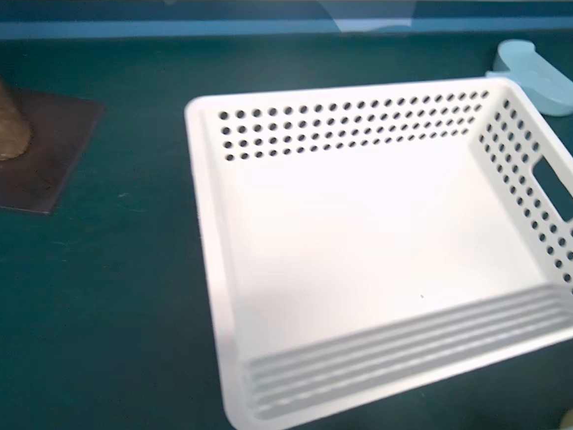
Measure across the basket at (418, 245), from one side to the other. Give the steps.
Physical size ≈ 25.1 cm
Opposite edges: (363, 86), (454, 374)
Size in pixels = √((454 − 363)² + (374 − 86)²) = 302 px
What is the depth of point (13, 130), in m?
0.299
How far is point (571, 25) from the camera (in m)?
0.595
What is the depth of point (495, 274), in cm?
33.4
